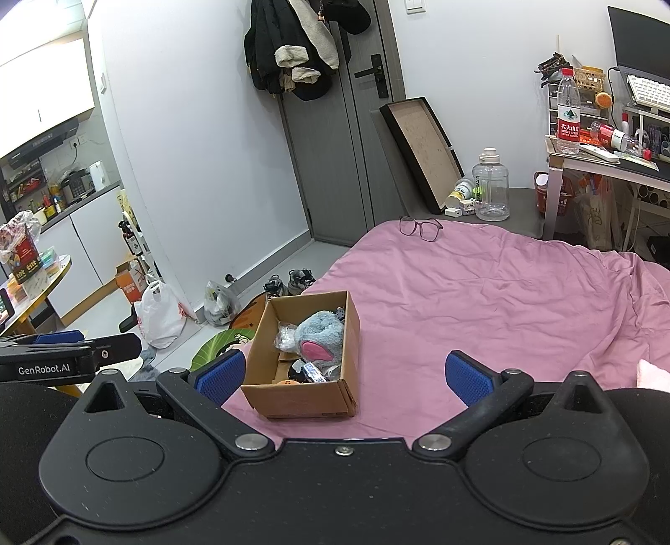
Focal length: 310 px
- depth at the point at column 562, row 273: 0.567 m.
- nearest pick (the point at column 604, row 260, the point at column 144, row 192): The point at column 604, row 260.
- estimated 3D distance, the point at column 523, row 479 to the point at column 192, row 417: 0.071 m.
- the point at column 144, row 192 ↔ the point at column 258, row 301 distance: 0.785 m.
